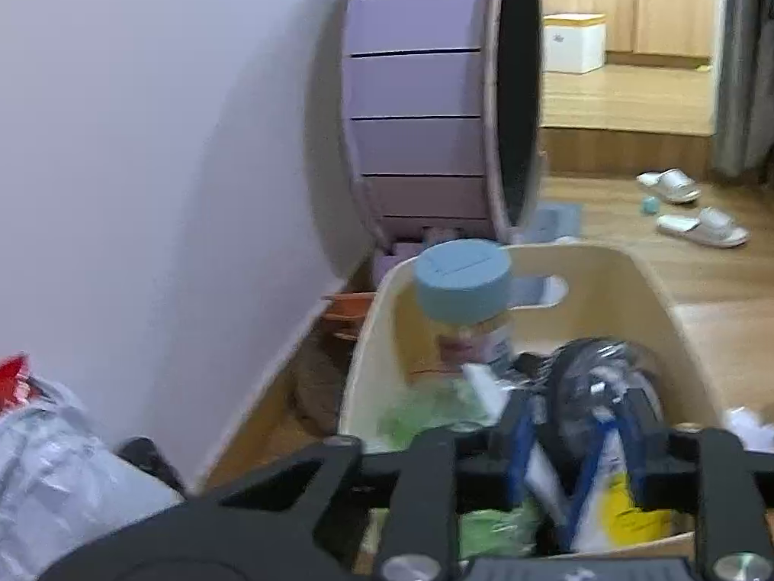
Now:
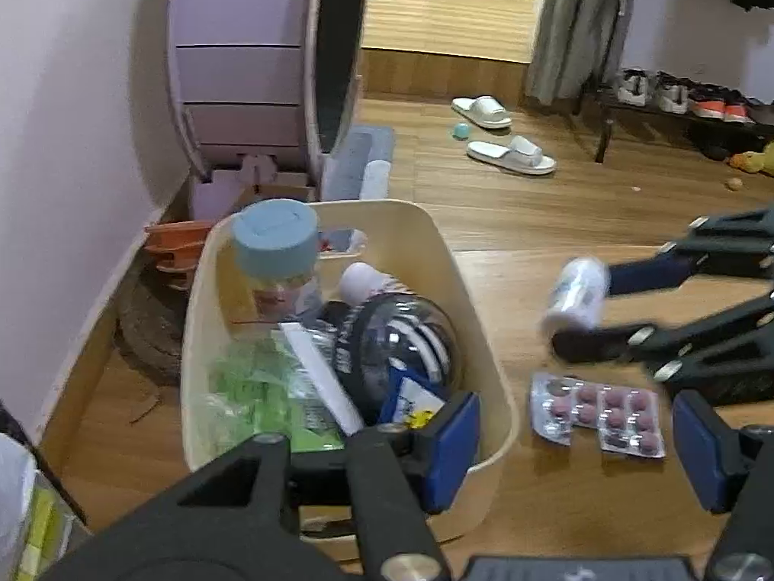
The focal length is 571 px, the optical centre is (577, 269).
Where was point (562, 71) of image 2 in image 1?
[745, 140]
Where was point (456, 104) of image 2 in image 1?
[643, 179]
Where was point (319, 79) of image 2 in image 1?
[501, 150]
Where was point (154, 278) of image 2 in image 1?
[333, 346]
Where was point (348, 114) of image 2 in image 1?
[532, 188]
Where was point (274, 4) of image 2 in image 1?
[449, 74]
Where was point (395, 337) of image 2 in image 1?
[598, 387]
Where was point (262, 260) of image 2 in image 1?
[447, 302]
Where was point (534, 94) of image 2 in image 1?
[720, 165]
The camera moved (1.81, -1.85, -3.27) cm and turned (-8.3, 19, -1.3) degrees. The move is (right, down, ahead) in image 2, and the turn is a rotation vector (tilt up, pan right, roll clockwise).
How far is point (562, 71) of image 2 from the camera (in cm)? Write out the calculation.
Same point in image 1: (745, 140)
Lens distortion: too large to triangulate
Depth ≈ 191.4 cm
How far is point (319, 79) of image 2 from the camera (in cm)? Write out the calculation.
Same point in image 1: (501, 150)
Lens distortion: too large to triangulate
Depth ≈ 143.4 cm
